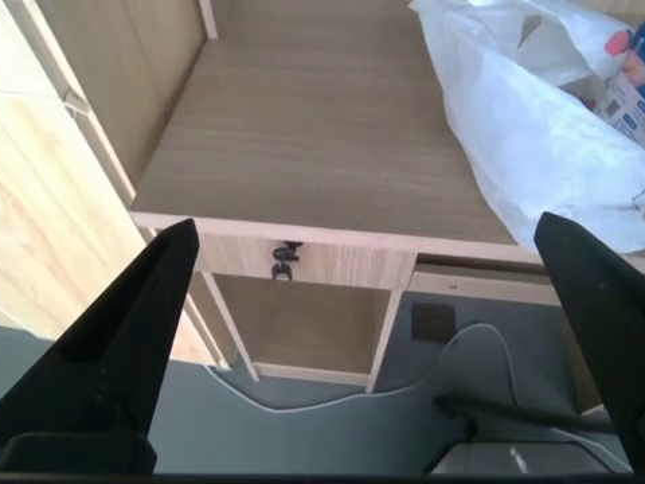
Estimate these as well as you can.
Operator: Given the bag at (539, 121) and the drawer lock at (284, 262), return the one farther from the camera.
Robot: I'd go with the drawer lock.
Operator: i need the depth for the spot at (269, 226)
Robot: About 45.0 centimetres from the camera.
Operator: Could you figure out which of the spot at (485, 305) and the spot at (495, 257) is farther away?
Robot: The spot at (485, 305) sits farther back.
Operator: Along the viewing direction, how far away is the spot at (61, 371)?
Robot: That's 7.8 centimetres.
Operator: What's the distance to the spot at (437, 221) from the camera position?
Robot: Roughly 45.6 centimetres from the viewpoint.
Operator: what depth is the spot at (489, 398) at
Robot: Approximately 102.9 centimetres.
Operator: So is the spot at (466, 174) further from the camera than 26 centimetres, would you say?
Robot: Yes
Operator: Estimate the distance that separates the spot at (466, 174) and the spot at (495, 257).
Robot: approx 10.0 centimetres
